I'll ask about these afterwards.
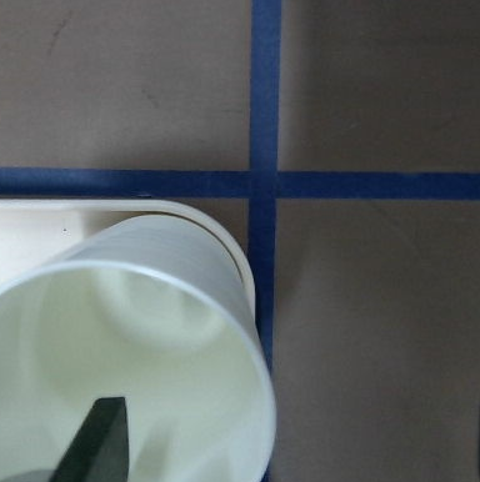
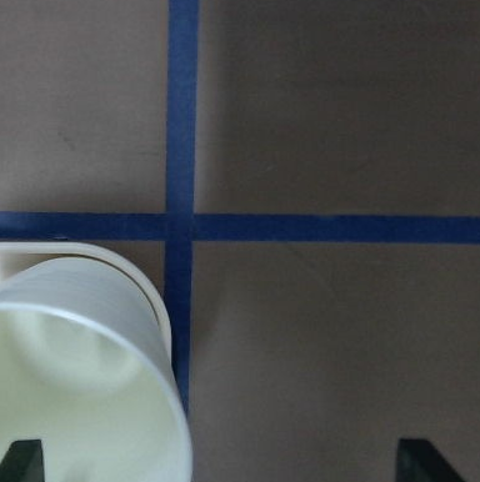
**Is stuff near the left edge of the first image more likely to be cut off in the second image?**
yes

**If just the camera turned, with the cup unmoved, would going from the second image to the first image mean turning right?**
no

